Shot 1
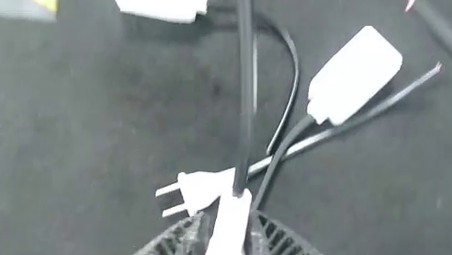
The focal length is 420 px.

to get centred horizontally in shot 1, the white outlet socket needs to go left.
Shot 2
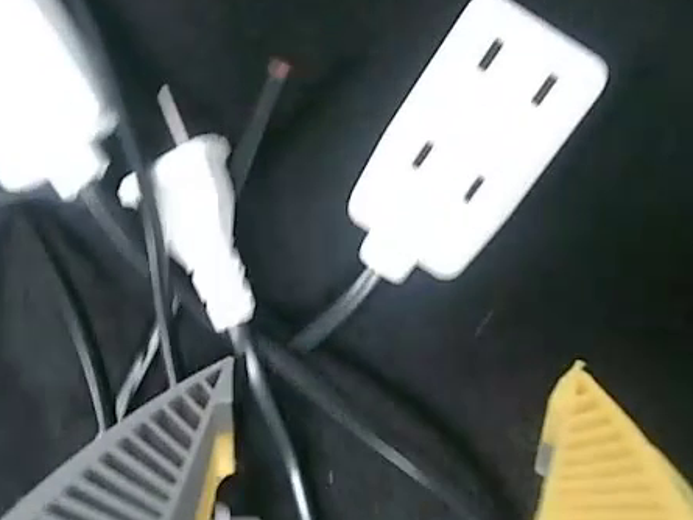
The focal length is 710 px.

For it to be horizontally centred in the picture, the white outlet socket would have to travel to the left.
